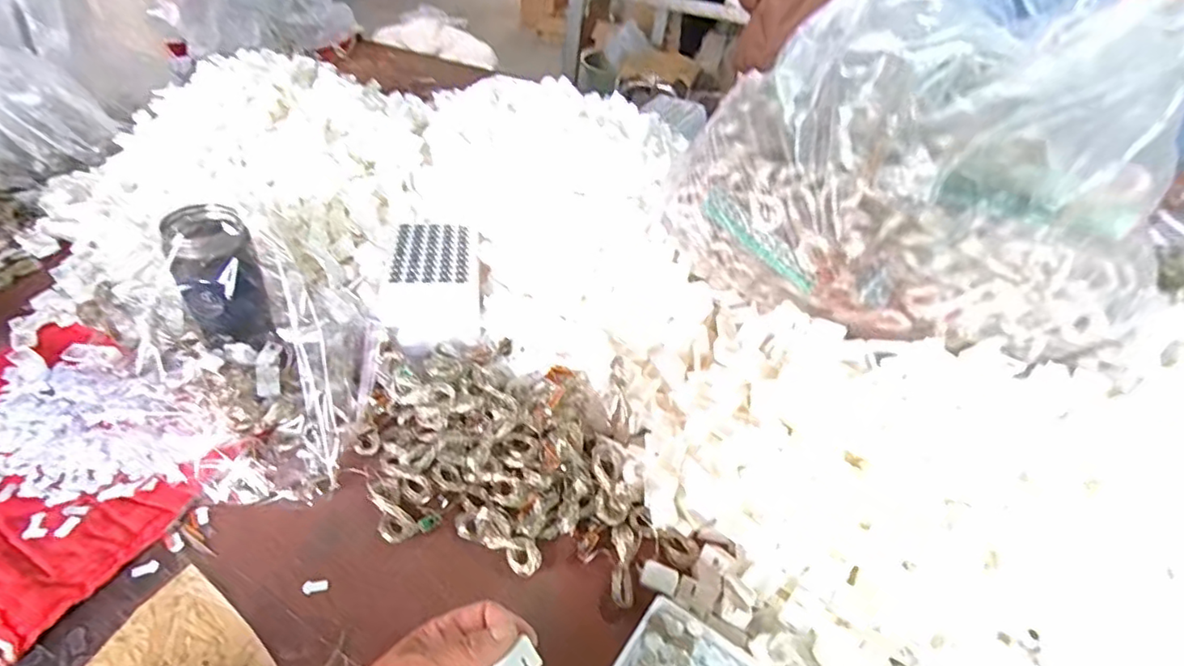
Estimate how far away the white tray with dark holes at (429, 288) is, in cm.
60.5
